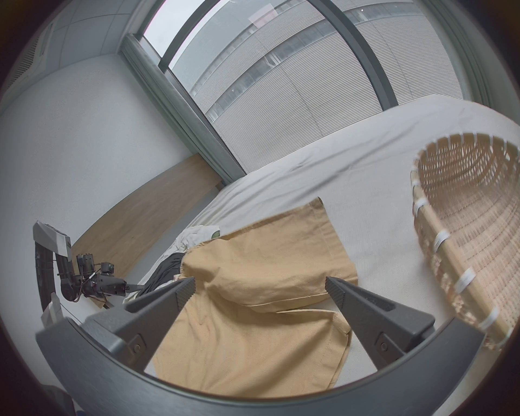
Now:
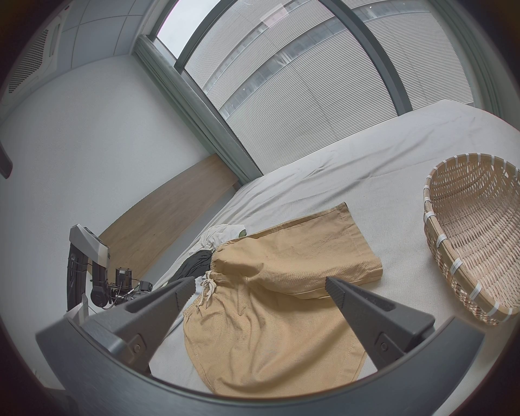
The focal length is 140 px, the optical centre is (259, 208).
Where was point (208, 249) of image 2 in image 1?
[182, 252]
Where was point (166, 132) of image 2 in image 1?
[148, 131]
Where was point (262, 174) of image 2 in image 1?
[245, 174]
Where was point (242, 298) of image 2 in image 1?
[204, 306]
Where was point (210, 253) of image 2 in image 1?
[183, 255]
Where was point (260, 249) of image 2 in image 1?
[227, 251]
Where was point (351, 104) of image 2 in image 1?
[335, 101]
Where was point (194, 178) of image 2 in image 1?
[174, 179]
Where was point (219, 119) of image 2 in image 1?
[201, 118]
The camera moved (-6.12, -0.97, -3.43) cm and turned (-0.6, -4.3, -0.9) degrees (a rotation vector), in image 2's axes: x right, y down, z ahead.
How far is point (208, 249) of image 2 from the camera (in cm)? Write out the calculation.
Same point in image 1: (182, 252)
Lens distortion: too large to triangulate
Depth by eye ≈ 60.8 cm
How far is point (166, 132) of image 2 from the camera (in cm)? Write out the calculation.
Same point in image 1: (148, 131)
Lens distortion: too large to triangulate
Depth by eye ≈ 110.7 cm
